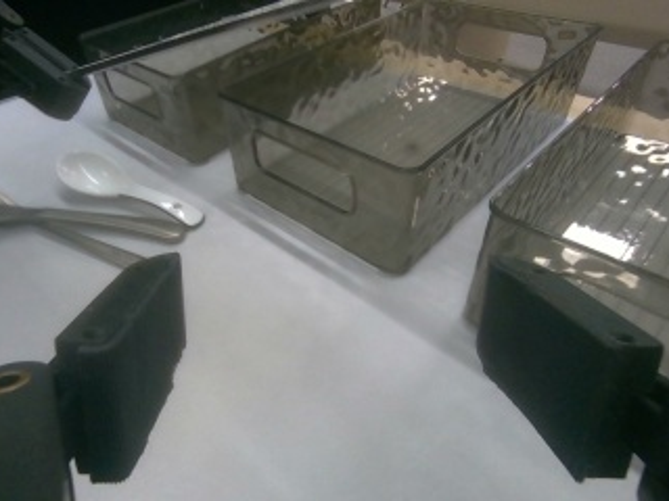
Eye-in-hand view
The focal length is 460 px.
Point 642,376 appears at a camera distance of 0.07 m.
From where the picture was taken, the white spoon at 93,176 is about 0.35 m away.
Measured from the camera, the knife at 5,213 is 0.31 m away.
